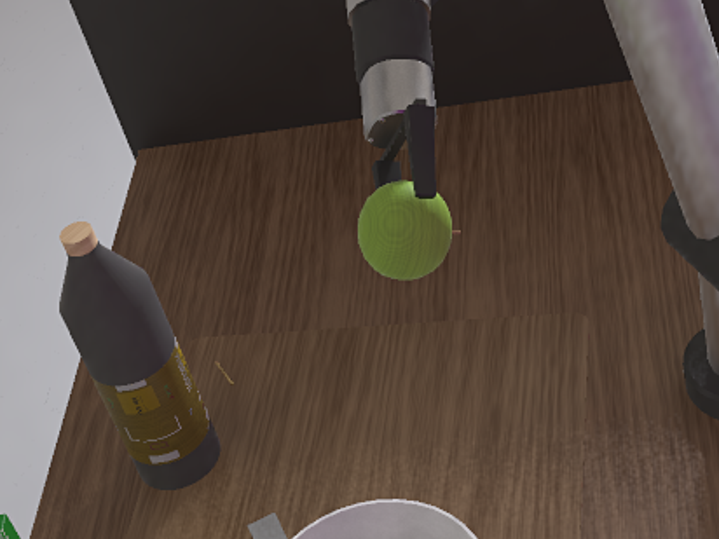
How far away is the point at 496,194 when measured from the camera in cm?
180.1

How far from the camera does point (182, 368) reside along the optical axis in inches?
59.50

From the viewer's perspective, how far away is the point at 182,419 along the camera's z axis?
1524 millimetres

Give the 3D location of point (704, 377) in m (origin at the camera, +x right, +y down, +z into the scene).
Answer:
(0.330, 0.104, 1.474)

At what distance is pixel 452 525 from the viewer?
4.341ft

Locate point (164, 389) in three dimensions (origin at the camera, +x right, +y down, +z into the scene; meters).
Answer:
(-0.186, 0.115, 1.492)

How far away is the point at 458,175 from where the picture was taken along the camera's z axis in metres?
1.843

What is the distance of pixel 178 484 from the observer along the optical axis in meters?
1.568

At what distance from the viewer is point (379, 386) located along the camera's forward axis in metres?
1.614

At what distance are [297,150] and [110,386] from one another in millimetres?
564

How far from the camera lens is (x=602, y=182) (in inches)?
69.81

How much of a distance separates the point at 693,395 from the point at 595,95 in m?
0.534

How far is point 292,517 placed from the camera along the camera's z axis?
1.511 meters

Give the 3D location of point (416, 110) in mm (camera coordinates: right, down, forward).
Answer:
(44, -123, 1193)
